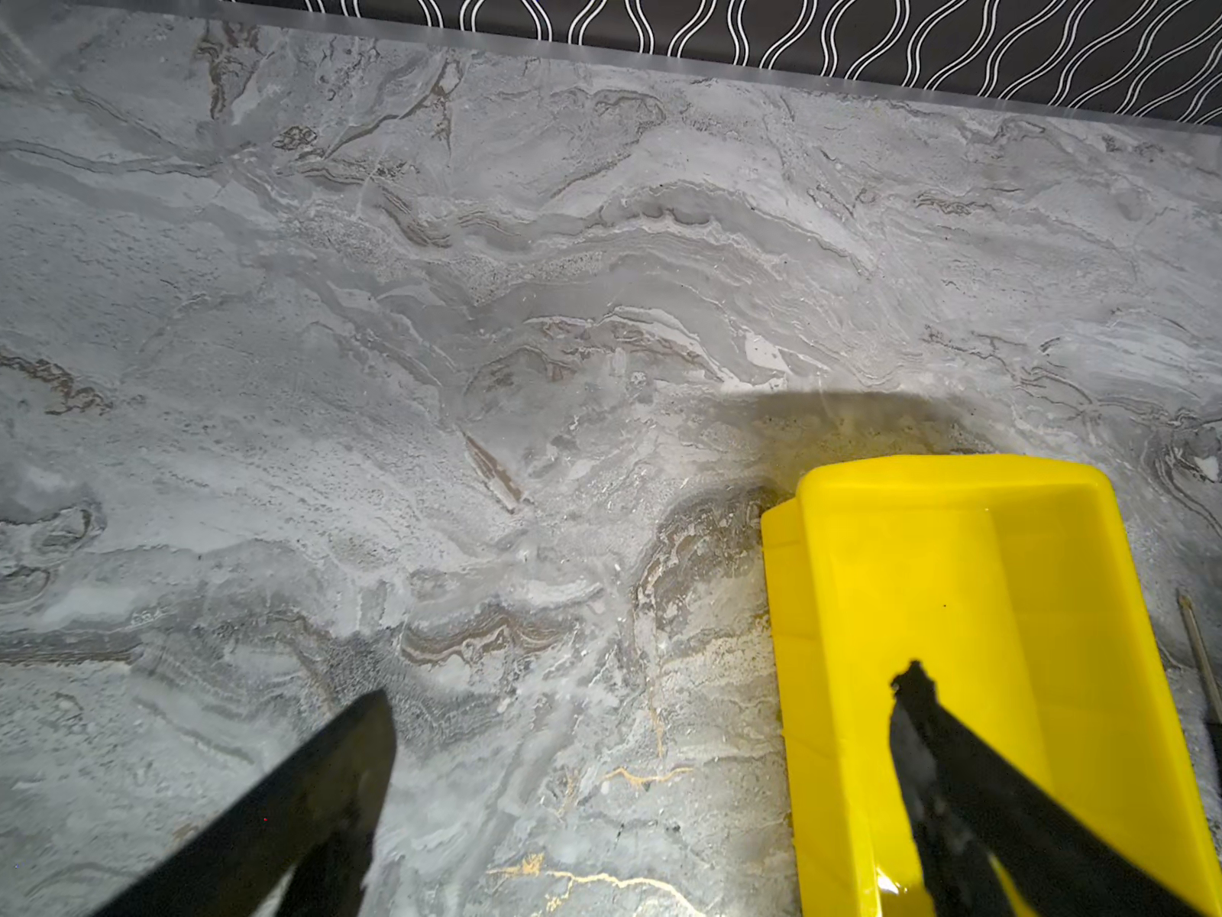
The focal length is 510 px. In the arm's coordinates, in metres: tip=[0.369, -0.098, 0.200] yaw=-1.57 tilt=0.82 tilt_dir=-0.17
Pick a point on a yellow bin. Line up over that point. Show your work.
Yellow bin: pixel (956, 562)
Going straight down, the gripper lands at: (586, 667)
Offset right in the image ≈ 0.230 m
Offset up in the image ≈ 0.055 m
Image right, in the arm's axes = (cos(yaw), sin(yaw)) = (cos(-1.57), sin(-1.57)) = (0.001, -1.000)
Image up, in the arm's axes = (-sin(yaw), cos(yaw)) = (1.000, 0.001)
Move = offset right × image right + offset up × image up = 0.230 × (0.001, -1.000) + 0.055 × (1.000, 0.001) = (0.055, -0.230) m
New position = tip + move = (0.369, -0.098) + (0.055, -0.230) = (0.424, -0.328) m
Length of the move = √(0.055² + (-0.230)²) = 0.236 m
Already lined up (within 0.02 m)? 0.236 ≥ 0.02, so no
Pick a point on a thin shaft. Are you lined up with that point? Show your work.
Thin shaft: pixel (1185, 603)
Going straight down, the gripper lands at: (586, 667)
Offset right in the image ≈ 0.391 m
Offset up in the image ≈ 0.031 m
Image right, in the arm's axes = (cos(yaw), sin(yaw)) = (cos(-1.57), sin(-1.57)) = (0.001, -1.000)
Image up, in the arm's axes = (-sin(yaw), cos(yaw)) = (1.000, 0.001)
Move = offset right × image right + offset up × image up = 0.391 × (0.001, -1.000) + 0.031 × (1.000, 0.001) = (0.031, -0.391) m
New position = tip + move = (0.369, -0.098) + (0.031, -0.391) = (0.400, -0.489) m
Length of the move = √(0.031² + (-0.391)²) = 0.392 m
Lined up (within 0.02 m)? 0.392 ≥ 0.02, so no
